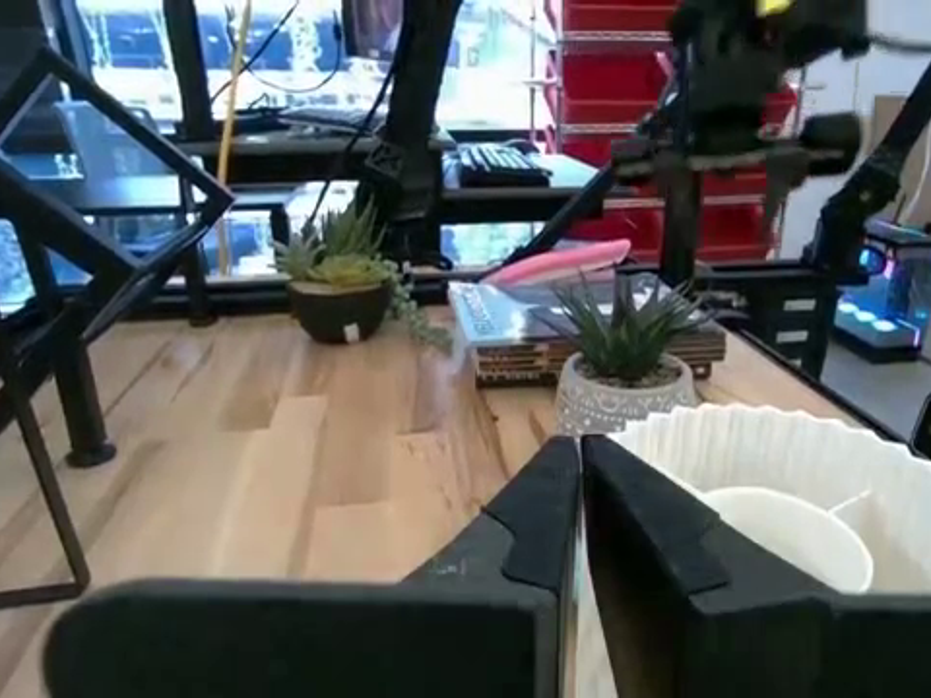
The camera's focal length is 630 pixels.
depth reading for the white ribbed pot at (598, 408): 426 mm
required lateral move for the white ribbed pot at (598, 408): Right
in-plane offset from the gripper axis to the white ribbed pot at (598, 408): Right 39 mm, down 123 mm
